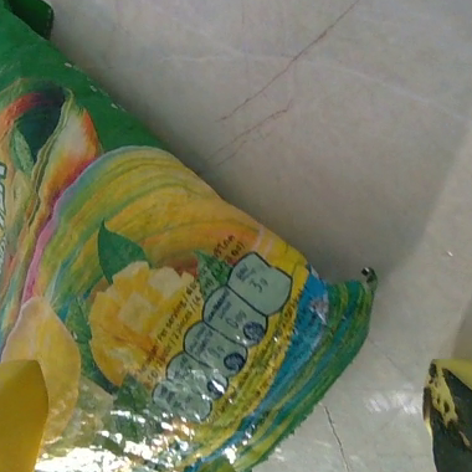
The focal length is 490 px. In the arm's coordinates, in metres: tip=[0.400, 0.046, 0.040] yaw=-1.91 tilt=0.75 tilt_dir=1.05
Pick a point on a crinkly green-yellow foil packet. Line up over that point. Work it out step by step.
Crinkly green-yellow foil packet: pixel (158, 275)
Going straight down, the gripper lands at: (235, 384)
Offset right in the image ≈ -0.017 m
Offset up in the image ≈ 0.019 m
Image right, in the arm's axes = (cos(yaw), sin(yaw)) = (cos(-1.91), sin(-1.91)) = (-0.333, -0.943)
Image up, in the arm's axes = (-sin(yaw), cos(yaw)) = (0.943, -0.333)
Move = offset right · image right + offset up · image up = -0.017 · (-0.333, -0.943) + 0.019 · (0.943, -0.333) = (0.024, 0.010) m
Goal = tip + move = (0.400, 0.046) + (0.024, 0.010) = (0.424, 0.056) m
Length of the move = √(0.024² + 0.010²) = 0.026 m
Lined up already (within 0.02 m)? 0.026 ≥ 0.02, so no
